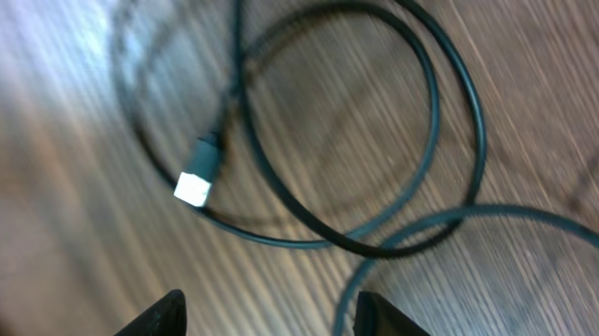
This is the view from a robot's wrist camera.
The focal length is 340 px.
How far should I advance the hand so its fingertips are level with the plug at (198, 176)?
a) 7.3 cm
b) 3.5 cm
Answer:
a) 7.3 cm
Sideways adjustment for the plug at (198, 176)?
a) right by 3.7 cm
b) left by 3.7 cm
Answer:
b) left by 3.7 cm
